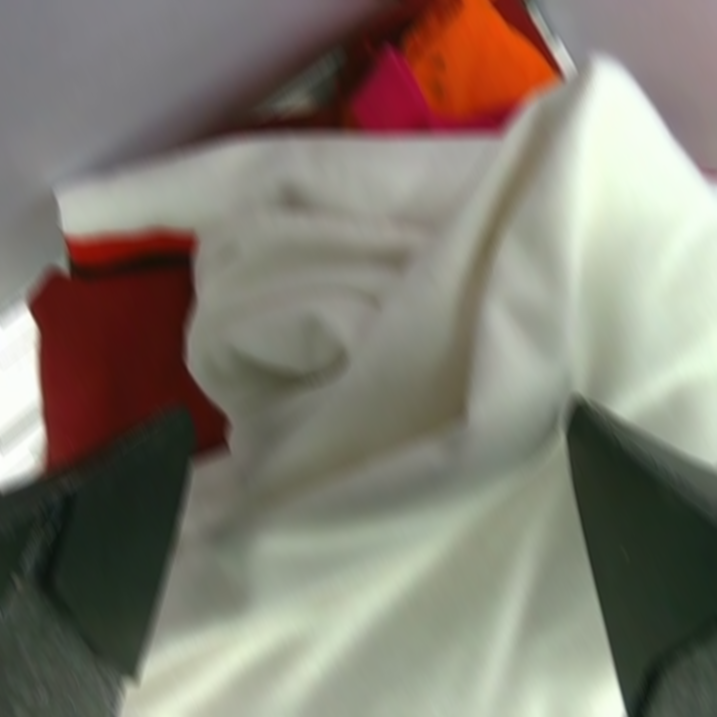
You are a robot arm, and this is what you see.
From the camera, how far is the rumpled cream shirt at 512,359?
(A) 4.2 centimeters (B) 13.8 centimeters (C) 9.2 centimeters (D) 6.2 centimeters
B
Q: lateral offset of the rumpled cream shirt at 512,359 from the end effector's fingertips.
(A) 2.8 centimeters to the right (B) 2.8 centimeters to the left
A
